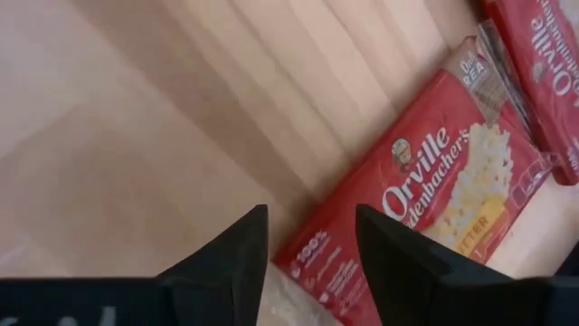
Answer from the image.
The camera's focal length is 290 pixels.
**Question:** Of the surface at x=90, y=204 and the surface at x=444, y=17, which is a longer way from the camera?
**Answer:** It's the surface at x=444, y=17.

**Question:** Of the surface at x=386, y=70 and the surface at x=187, y=56, which is a longer way from the camera?
**Answer:** It's the surface at x=386, y=70.

**Question:** Of the surface at x=488, y=168 and the surface at x=148, y=139, which is a longer way from the camera?
**Answer:** It's the surface at x=488, y=168.

**Question:** The surface at x=444, y=17 is how far from the surface at x=74, y=71?
**Answer:** Somewhere around 183 mm.

**Question:** What's the camera's distance to the surface at x=74, y=71?
**Answer:** The surface at x=74, y=71 sits about 106 mm away.

